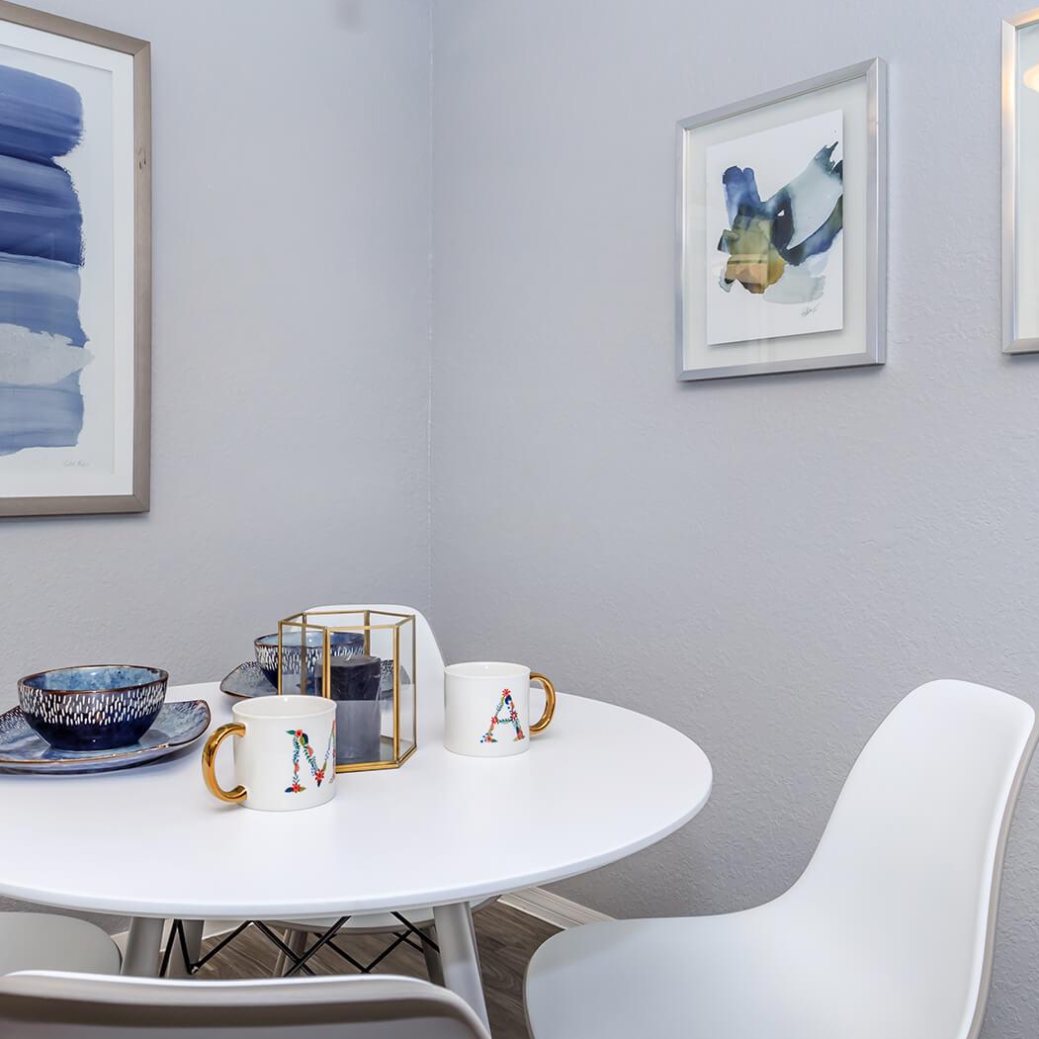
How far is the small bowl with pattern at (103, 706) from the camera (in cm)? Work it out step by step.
Opposite edges: (19, 700), (164, 700)
Physical size: about 17.2 cm
Size in pixels = 164 - 19 = 145 px
Focal length: about 1080 px
Distance from the camera = focal length * physical size / size in pixels = 1080 * 17.2 / 145 = 128.1 cm
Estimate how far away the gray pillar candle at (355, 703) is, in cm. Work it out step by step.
Opposite edges: (355, 655), (355, 763)
Physical size: about 12.8 cm
Size in pixels = 763 - 655 = 108 px
Distance from the camera = focal length * physical size / size in pixels = 1080 * 12.8 / 108 = 128.0 cm
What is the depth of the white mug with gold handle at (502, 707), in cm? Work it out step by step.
Opposite edges: (444, 707), (555, 707)
Physical size: about 13.7 cm
Size in pixels = 555 - 444 = 111 px
Distance from the camera = focal length * physical size / size in pixels = 1080 * 13.7 / 111 = 133.3 cm
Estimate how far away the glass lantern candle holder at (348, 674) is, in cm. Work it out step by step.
Opposite edges: (347, 606), (347, 770)
Physical size: about 20.2 cm
Size in pixels = 770 - 606 = 164 px
Distance from the camera = focal length * physical size / size in pixels = 1080 * 20.2 / 164 = 133.0 cm
